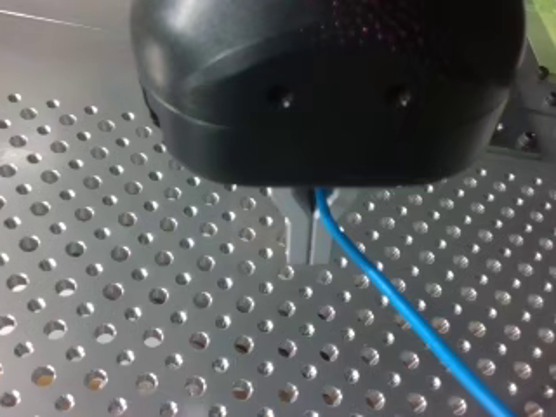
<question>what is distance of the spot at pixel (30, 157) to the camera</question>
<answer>roughly 268 millimetres</answer>
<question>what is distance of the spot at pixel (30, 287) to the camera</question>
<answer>roughly 228 millimetres</answer>
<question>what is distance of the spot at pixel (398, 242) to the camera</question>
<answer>roughly 290 millimetres</answer>
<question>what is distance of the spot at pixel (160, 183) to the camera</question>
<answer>roughly 276 millimetres</answer>
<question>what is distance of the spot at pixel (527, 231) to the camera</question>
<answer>roughly 318 millimetres</answer>
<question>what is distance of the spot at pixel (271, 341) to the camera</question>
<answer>roughly 239 millimetres</answer>
